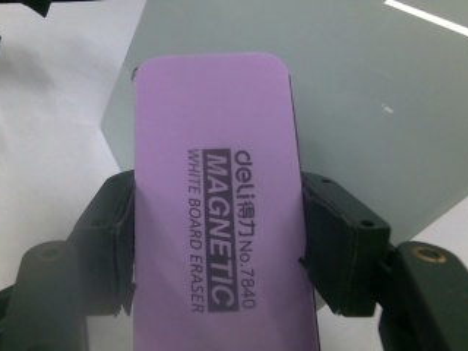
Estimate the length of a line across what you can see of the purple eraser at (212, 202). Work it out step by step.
Physical size ~ 4.3 cm
Endpoints: (136, 202), (302, 202)
Size in the image = 302 - 136 = 166 px
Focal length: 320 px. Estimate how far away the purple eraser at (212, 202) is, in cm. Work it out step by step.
Depth = focal length * physical size / size in the image = 320 * 4.3 / 166 = 8.3 cm
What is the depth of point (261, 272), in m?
0.080
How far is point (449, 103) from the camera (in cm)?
9.9
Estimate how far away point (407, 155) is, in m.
0.107
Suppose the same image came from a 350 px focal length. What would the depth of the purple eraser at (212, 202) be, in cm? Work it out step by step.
Depth = focal length * physical size / size in the image = 350 * 4.3 / 166 = 9.1 cm
